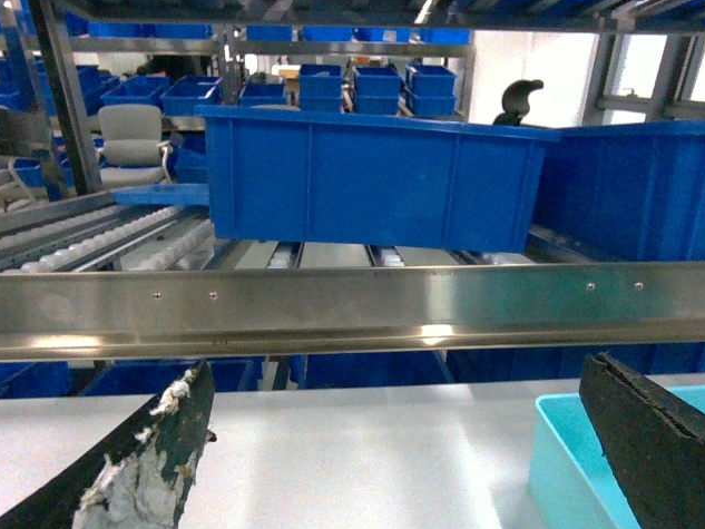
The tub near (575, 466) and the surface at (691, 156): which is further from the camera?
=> the surface at (691, 156)
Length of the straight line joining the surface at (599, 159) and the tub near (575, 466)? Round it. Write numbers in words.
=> forty-two centimetres
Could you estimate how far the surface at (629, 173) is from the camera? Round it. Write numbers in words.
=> fifty-four centimetres
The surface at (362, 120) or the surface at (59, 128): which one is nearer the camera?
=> the surface at (362, 120)
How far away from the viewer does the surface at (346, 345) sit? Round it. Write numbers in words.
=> fifty centimetres
